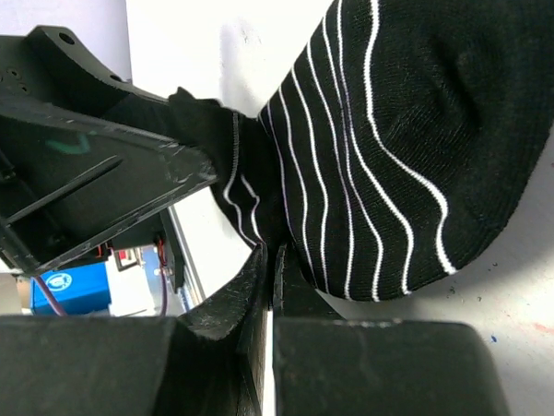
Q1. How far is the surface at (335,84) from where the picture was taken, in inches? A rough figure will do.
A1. About 4 in.

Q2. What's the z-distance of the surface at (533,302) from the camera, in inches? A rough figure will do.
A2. It's 3 in away.

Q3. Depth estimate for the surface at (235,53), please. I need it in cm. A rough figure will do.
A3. 18 cm or so.

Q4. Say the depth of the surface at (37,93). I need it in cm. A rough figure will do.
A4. About 18 cm.

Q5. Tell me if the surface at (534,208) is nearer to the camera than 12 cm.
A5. yes

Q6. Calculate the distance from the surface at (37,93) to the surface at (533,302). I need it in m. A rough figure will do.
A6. About 0.21 m, straight-line.

